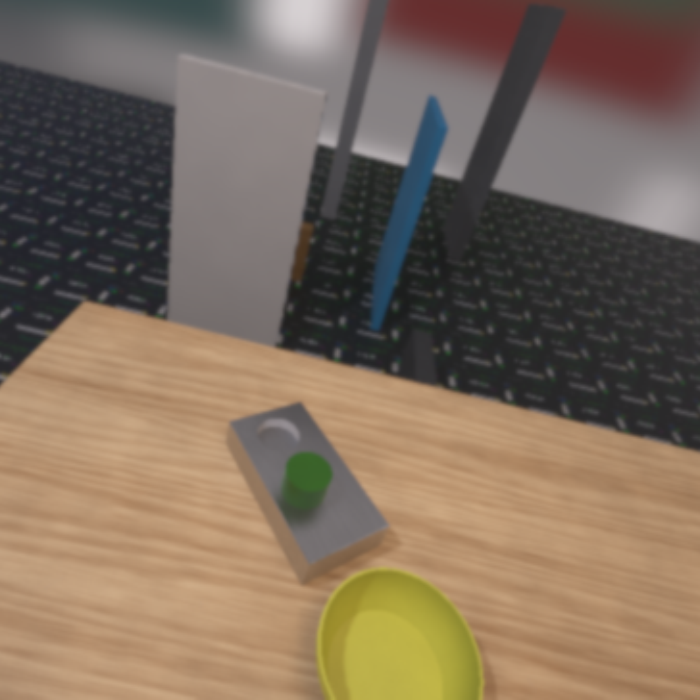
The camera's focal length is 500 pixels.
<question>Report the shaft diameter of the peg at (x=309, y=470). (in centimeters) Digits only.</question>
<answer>2.5</answer>
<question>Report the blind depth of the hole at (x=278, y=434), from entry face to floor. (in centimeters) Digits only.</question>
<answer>0.7</answer>
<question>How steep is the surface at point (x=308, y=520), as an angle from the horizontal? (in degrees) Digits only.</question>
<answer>0</answer>
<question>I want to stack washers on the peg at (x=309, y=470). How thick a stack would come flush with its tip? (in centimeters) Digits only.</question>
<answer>1.5</answer>
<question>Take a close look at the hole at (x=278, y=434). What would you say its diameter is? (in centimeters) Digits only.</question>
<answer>2.5</answer>
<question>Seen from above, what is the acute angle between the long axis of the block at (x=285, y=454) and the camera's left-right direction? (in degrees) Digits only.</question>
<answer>56</answer>
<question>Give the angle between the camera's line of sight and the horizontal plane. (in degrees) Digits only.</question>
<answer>36</answer>
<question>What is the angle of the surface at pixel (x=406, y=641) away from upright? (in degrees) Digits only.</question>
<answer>90</answer>
